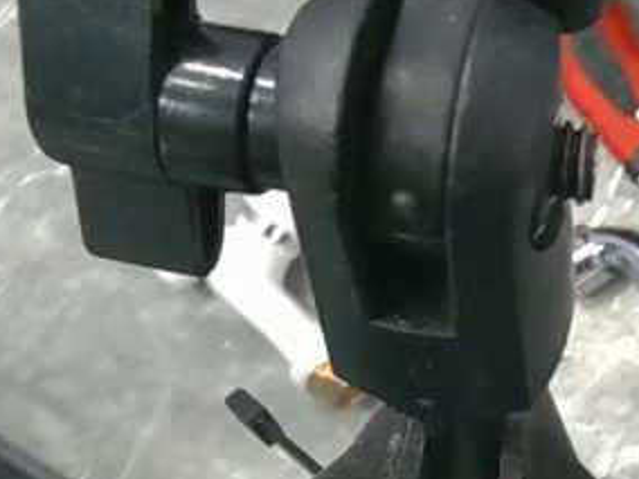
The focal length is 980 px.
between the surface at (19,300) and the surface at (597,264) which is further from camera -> the surface at (19,300)
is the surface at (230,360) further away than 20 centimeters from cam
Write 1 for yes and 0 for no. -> 1
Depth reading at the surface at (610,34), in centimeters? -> 34.9 centimeters
